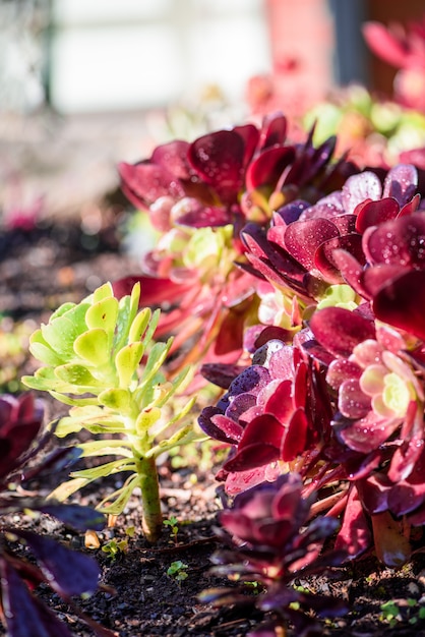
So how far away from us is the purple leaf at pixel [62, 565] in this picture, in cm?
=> 61.1 cm
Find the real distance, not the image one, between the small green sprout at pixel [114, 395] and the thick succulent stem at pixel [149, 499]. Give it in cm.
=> 9.4 cm
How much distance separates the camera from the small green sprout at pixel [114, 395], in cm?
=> 69.0 cm
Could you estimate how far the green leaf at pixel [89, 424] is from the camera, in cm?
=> 71.7 cm
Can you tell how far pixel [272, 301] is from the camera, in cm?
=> 76.7 cm
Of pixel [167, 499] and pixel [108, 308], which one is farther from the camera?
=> pixel [167, 499]
